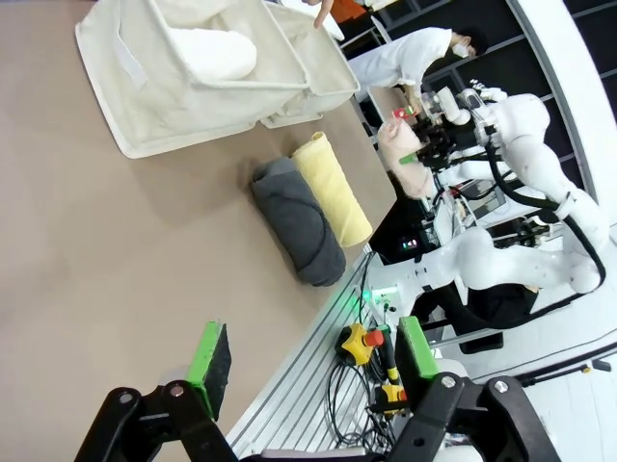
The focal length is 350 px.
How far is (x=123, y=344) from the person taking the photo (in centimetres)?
29.0

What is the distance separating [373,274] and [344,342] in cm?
30.8

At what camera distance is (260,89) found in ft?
1.276

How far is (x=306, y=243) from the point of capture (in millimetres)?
509

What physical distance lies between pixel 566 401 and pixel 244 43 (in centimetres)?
277.9

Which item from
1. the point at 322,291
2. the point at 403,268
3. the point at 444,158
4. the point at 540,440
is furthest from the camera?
the point at 403,268

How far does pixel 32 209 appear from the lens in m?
0.249

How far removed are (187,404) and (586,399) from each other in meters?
2.809

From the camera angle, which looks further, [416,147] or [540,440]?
[416,147]

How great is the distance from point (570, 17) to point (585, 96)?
94.4 centimetres

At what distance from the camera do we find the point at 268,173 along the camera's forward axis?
489 millimetres

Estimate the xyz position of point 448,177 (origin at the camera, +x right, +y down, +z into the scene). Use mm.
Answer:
(842, -355, 1956)

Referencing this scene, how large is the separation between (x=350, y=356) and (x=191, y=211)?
1.862 ft

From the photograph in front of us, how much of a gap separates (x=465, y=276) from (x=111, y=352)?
2.846ft

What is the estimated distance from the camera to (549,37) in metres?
2.784

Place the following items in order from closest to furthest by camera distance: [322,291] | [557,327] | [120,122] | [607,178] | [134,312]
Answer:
[134,312] < [120,122] < [322,291] < [557,327] < [607,178]

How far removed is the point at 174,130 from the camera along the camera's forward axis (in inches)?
14.27

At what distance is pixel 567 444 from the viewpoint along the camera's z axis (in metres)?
1.546

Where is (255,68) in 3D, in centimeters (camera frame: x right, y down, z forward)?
(-8.7, -28.3, 53.7)

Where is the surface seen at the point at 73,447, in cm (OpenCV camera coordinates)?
(-19.8, 17.8, 20.8)

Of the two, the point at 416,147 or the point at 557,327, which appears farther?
the point at 557,327

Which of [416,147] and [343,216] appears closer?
[343,216]

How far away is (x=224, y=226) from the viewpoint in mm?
455
